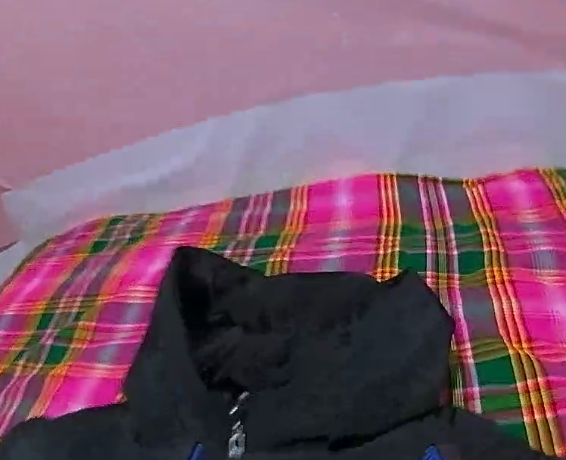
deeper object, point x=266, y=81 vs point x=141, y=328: point x=266, y=81
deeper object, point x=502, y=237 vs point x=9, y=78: point x=9, y=78
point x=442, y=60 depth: 25.5 inches
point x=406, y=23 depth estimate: 25.0 inches
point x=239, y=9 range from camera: 26.9 inches
